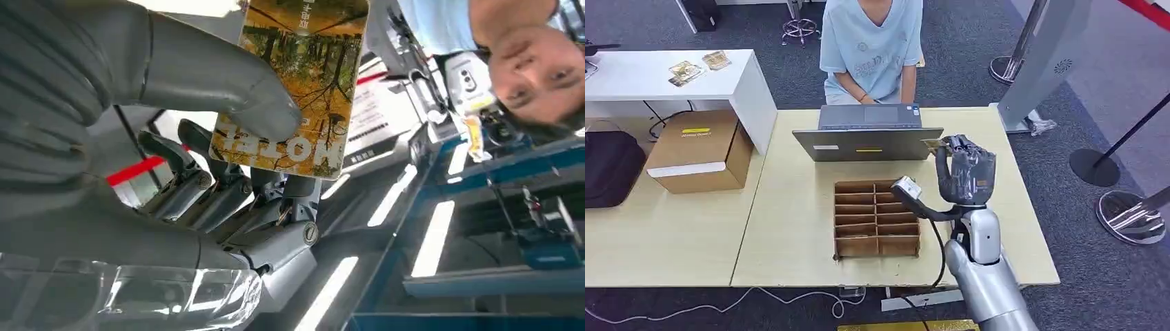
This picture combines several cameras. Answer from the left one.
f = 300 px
> distance from camera to the spot at pixel [425, 71]? Give it in metres. Digits only.
1.95
> From this vantage point, how far off is the spot at pixel [474, 146]? Give it in metres. Digits only.
1.81
> What's the camera's distance to the spot at pixel [383, 22]? Give it in metres. Digits only.
3.25
